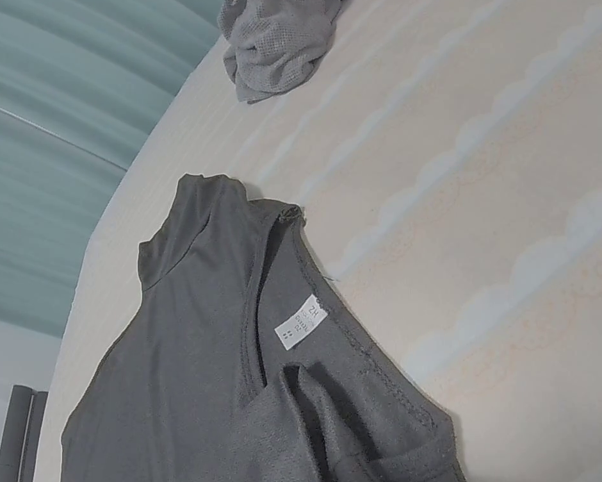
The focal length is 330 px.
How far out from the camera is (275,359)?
0.182m

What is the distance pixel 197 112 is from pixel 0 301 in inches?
89.56

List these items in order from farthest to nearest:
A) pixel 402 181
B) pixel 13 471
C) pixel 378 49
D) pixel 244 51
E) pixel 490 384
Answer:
pixel 13 471 > pixel 244 51 > pixel 378 49 > pixel 402 181 > pixel 490 384

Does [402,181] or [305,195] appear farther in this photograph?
[305,195]

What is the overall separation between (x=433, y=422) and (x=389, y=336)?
4.5cm

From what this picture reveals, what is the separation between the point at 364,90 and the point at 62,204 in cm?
190.8

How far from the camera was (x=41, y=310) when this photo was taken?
6.492 feet

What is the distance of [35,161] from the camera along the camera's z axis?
142.2 cm

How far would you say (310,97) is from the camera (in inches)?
12.50

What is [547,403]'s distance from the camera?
0.089 m

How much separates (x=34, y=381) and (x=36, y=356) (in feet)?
0.672

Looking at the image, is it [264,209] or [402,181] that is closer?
[402,181]

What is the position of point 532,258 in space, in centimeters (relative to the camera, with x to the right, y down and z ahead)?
(9.0, 0.2, 11.9)

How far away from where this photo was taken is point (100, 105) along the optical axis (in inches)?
55.19

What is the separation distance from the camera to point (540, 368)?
97mm

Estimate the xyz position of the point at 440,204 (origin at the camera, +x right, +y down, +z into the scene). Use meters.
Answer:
(0.068, -0.020, 0.163)

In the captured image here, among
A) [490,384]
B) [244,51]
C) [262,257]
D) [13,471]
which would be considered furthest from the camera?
[13,471]

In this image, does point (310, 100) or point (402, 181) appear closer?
point (402, 181)

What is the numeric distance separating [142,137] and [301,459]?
1.738 meters

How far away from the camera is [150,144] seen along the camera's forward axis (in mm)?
1139

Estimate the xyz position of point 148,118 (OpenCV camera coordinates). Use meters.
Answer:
(-0.702, -0.616, 1.514)

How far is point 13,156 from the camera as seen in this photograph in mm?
1359

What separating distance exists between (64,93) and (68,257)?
102.9 cm
